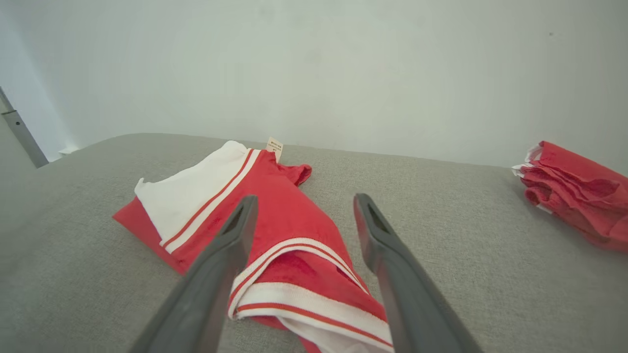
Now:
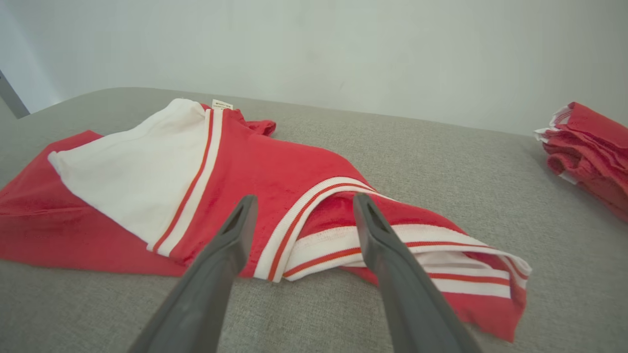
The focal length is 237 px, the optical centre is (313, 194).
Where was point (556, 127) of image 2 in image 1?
[531, 163]
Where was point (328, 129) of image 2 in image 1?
[331, 171]
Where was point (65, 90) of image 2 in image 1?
[82, 134]
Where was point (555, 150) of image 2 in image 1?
[531, 184]
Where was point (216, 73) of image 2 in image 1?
[226, 119]
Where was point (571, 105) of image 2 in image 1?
[541, 143]
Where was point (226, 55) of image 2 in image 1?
[235, 103]
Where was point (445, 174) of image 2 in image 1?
[435, 210]
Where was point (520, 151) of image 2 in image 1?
[502, 185]
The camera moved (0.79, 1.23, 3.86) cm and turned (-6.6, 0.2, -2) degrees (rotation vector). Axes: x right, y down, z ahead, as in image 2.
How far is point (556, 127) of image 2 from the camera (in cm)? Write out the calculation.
In image 1: (531, 163)
Lens distortion: too large to triangulate
Depth by eye ~ 26.5 cm
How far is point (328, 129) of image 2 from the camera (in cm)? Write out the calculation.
In image 1: (331, 171)
Lens distortion: small
With the camera's turn undone = (331, 171) rotated by (6.6, -0.2, 2) degrees = (332, 144)
Disparity in y = 144 - 129 = 15 px
Pixels from centre = 144 - 194 = -50 px
Depth = (focal length * move down - pixels from centre * move ahead) / disparity = (237 * 1.23 - (-50) * 3.86) / 15 = (291.51 - (-193)) / 15 = 484.51 / 15 = 32.3 cm
